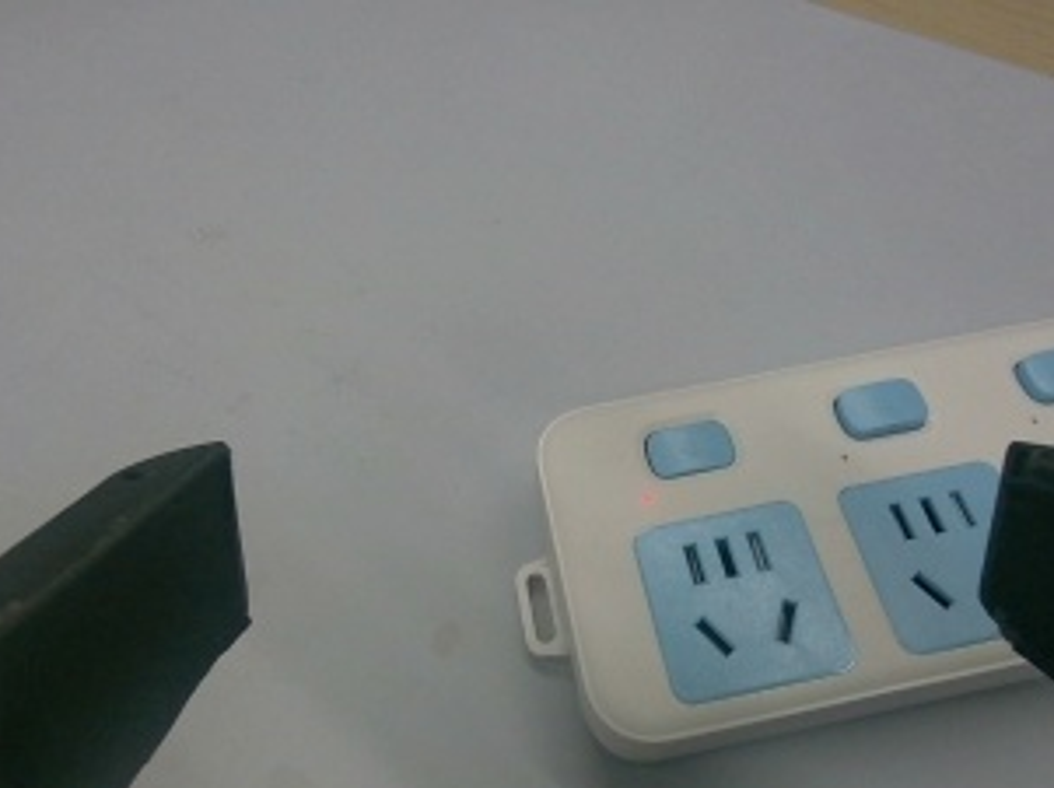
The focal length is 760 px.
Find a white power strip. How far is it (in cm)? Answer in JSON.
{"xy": [751, 590], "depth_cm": 14.3}
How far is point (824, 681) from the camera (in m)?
0.13
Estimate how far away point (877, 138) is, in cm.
25.6
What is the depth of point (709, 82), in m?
0.28
